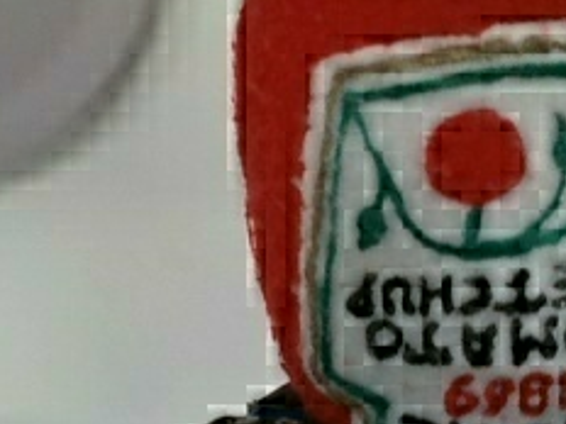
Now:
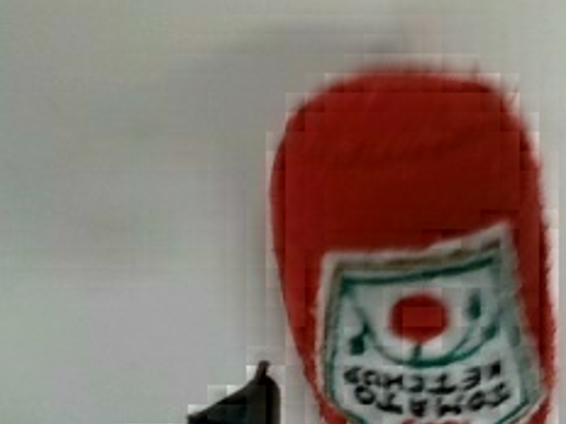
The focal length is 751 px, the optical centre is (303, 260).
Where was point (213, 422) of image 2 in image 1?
on the gripper
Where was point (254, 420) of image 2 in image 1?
on the gripper
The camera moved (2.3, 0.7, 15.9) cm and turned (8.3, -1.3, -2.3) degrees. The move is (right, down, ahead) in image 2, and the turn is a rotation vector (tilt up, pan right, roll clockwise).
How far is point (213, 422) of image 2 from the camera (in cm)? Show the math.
Same point in image 1: it moves with the camera, so can't triangulate
Estimated depth: about 12.8 cm
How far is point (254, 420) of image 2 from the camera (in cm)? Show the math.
Same point in image 1: it moves with the camera, so can't triangulate
Estimated depth: about 13.0 cm
